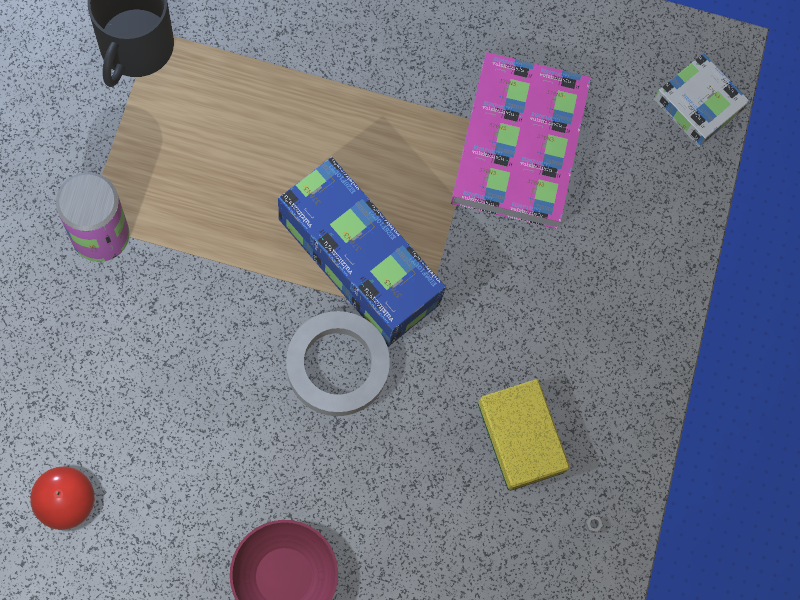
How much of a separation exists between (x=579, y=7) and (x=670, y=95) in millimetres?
163

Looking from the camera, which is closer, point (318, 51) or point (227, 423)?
point (227, 423)

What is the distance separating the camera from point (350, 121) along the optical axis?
179.1cm

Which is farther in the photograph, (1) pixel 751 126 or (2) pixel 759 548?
(1) pixel 751 126

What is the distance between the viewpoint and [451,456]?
5.561 ft

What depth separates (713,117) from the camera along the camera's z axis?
1794mm

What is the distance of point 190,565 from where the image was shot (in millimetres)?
1644

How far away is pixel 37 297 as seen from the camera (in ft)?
5.61

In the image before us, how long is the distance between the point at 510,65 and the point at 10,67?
23.15 inches

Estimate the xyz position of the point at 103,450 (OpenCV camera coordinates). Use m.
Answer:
(-0.326, 0.166, 1.670)

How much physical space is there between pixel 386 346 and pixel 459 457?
14.8cm

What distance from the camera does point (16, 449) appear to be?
1664mm

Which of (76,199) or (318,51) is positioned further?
(318,51)

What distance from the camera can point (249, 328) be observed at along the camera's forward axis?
67.64 inches

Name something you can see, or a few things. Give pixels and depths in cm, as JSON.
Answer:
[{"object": "box", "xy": [360, 250], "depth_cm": 166.9}]

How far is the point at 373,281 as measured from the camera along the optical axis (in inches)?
65.38

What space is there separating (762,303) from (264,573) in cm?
120.4

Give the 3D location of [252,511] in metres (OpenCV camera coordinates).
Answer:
(-0.162, 0.232, 1.664)
